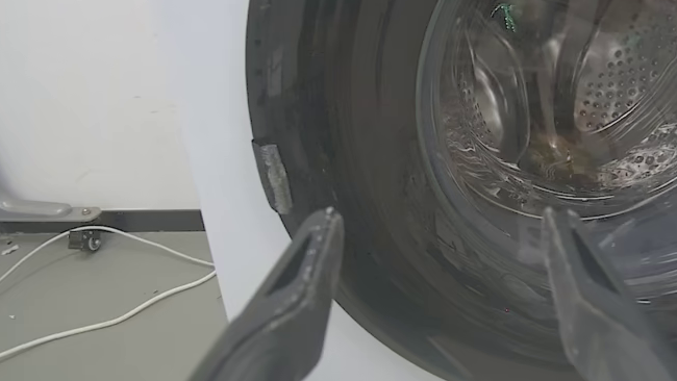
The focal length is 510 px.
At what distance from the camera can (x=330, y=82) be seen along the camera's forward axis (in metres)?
0.316

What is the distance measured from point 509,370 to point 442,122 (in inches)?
8.39

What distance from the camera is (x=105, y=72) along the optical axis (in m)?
1.051

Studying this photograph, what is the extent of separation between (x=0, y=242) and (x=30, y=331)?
37.5 cm

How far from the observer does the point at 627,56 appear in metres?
0.348

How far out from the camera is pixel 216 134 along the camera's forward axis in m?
0.367

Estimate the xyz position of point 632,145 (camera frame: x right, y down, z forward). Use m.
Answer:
(0.240, -0.038, 0.382)

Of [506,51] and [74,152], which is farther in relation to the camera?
[74,152]

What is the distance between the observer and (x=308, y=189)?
1.125 ft

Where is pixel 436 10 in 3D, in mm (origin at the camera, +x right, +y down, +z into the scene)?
(58, -108, 302)

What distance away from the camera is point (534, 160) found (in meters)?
0.397

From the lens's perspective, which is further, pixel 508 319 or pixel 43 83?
pixel 43 83

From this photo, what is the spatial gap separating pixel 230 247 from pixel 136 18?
0.711 m

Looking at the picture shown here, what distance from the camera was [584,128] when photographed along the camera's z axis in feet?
1.253

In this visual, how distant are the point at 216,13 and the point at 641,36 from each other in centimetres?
29.1

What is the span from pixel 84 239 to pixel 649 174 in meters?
1.147

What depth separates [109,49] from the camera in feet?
3.365

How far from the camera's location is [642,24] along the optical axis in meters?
0.333

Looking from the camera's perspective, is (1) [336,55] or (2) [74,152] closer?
(1) [336,55]

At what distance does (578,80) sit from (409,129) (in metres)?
0.143

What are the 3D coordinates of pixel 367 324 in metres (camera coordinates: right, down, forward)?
(0.022, 0.101, 0.392)
